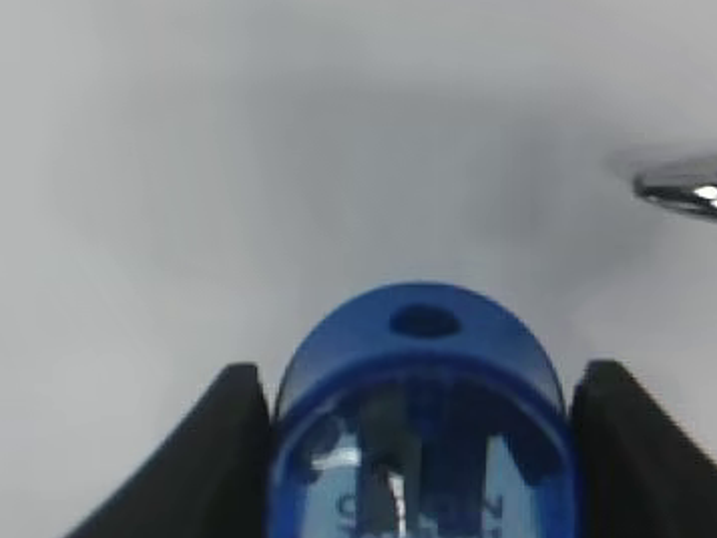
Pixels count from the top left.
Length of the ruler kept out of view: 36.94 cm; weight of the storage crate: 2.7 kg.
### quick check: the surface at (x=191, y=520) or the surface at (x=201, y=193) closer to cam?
The surface at (x=191, y=520).

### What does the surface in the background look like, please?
A plain, pale grey surface.

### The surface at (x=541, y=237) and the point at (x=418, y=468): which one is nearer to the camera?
The point at (x=418, y=468).

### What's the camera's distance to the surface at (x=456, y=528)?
Roughly 10.1 centimeters.

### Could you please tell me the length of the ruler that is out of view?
The ruler that is out of view is 36.94 cm long.

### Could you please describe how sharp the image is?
Somewhat blurry and low-resolution.

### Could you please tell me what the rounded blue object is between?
The rounded blue object is between two dark gripper fingers.

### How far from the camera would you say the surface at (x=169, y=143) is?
Roughly 14.0 centimeters.

